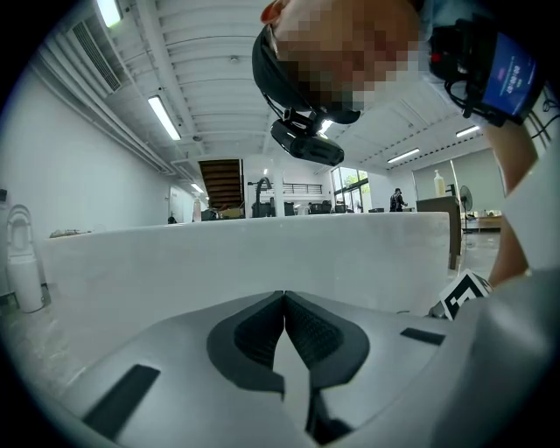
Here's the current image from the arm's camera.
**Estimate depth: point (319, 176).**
Roughly 573.8 cm.

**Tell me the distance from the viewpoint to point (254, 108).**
203.1 cm from the camera.

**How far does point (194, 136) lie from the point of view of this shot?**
About 213.9 cm from the camera.

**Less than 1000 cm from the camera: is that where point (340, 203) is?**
Yep

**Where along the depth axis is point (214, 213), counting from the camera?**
Its depth is about 341.4 cm.

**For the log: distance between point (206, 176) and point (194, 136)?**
Close to 185.6 cm.

